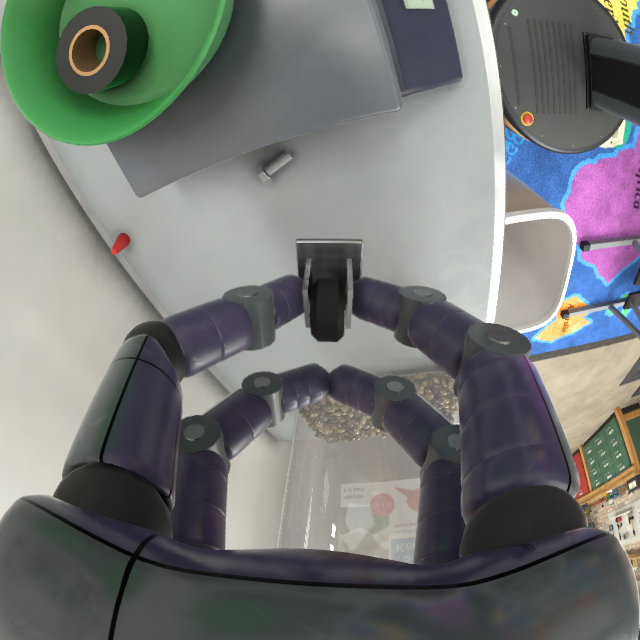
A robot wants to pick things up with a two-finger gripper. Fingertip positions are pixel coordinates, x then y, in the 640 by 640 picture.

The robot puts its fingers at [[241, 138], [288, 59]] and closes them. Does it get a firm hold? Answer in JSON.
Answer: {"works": false, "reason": "misses"}

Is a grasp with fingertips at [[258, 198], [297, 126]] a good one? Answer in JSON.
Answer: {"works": true}

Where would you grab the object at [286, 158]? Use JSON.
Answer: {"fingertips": [[247, 173], [305, 155]]}

